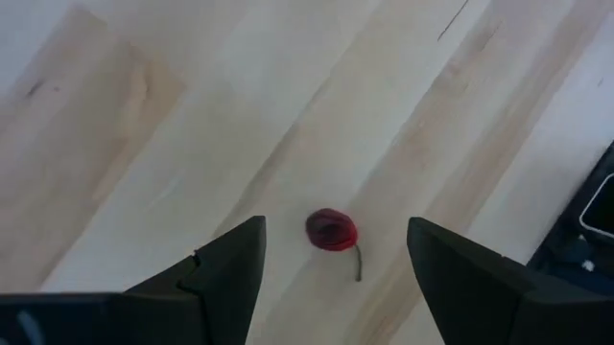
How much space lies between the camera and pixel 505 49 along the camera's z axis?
6.57 inches

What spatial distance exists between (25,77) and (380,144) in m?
0.142

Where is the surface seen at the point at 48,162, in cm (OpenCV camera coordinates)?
(-9.6, -0.5, 11.2)

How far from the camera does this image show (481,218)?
7.30 inches

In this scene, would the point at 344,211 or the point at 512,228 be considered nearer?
the point at 344,211

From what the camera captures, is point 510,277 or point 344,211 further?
point 344,211

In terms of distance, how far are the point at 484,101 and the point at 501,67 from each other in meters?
0.020

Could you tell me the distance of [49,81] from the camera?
0.353 feet

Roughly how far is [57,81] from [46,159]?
28mm

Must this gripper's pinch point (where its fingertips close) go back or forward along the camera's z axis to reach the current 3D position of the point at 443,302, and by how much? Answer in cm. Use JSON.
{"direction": "back", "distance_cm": 2.6}

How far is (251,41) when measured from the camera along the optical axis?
0.126 m

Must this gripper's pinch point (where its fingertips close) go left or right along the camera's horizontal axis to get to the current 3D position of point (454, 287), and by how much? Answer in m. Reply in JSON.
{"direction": "right", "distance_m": 0.027}

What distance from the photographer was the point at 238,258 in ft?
0.249

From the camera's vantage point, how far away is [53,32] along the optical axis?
105 millimetres

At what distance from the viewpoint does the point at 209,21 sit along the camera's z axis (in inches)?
4.70

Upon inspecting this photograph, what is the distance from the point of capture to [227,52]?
0.124 meters

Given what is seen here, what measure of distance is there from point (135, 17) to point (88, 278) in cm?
10.3

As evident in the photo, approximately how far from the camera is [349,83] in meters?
0.143

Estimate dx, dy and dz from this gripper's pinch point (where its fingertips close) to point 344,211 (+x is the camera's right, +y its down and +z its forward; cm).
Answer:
(0.7, -0.1, 4.6)

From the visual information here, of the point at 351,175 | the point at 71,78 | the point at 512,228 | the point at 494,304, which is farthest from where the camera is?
the point at 512,228

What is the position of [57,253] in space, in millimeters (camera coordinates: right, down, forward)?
(-98, 30, 119)

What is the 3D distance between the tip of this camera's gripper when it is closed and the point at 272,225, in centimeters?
4.5

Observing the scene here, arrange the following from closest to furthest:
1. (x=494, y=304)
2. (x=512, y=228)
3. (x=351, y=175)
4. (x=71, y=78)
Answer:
(x=494, y=304) → (x=71, y=78) → (x=351, y=175) → (x=512, y=228)

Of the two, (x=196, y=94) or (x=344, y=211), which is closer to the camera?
(x=196, y=94)

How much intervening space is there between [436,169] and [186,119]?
12.8 centimetres

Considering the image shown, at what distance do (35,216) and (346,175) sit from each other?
0.416 ft

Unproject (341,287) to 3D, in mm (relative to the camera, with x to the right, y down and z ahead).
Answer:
(17, 60, 164)
